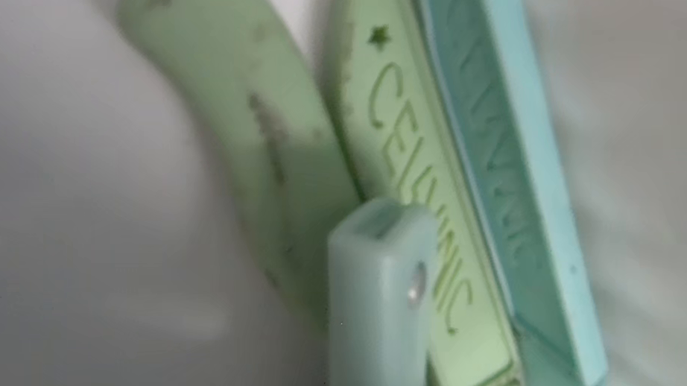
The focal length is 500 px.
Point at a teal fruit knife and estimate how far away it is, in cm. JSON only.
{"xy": [478, 39], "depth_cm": 7.5}
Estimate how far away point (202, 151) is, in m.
0.077
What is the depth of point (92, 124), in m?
0.070
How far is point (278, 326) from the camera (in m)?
0.087
